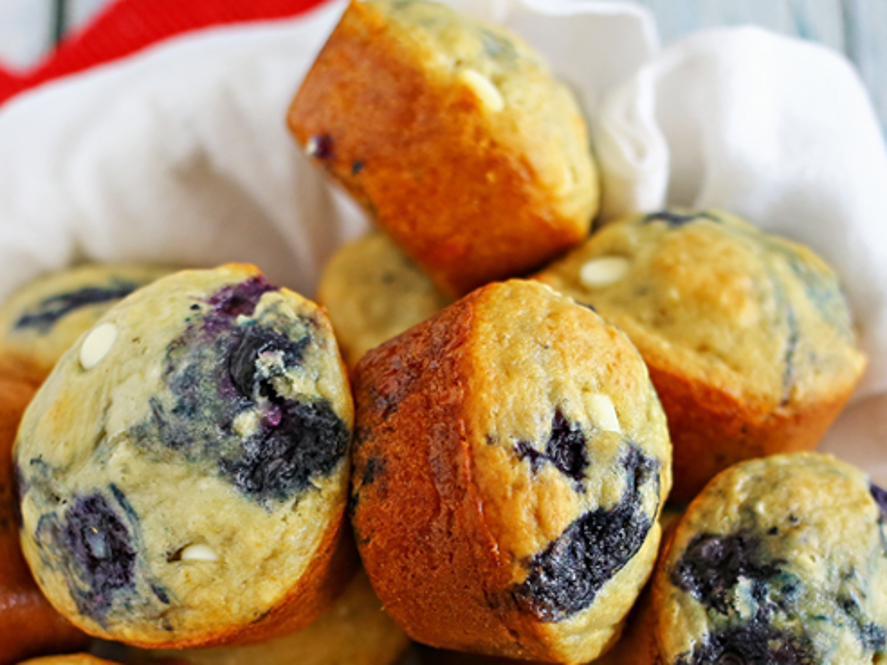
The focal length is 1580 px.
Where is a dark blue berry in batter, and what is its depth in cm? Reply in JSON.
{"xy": [590, 548], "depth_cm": 26.0}
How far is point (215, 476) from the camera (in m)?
0.259
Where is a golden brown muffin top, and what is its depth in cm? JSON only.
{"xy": [810, 640], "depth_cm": 26.8}
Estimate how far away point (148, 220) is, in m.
0.364
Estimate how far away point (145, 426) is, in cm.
26.0
